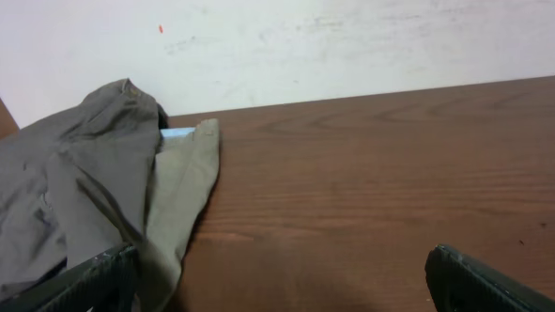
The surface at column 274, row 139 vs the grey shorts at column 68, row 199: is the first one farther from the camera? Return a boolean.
True

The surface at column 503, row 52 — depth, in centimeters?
Its depth is about 56.5 cm.

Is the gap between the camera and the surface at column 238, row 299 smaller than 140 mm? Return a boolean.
False

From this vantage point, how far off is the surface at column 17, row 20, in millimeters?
Roughly 532 mm from the viewpoint.

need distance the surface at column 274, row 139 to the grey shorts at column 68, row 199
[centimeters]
Straight line: 30.9 cm.

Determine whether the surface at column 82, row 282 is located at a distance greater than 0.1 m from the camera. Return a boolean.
False

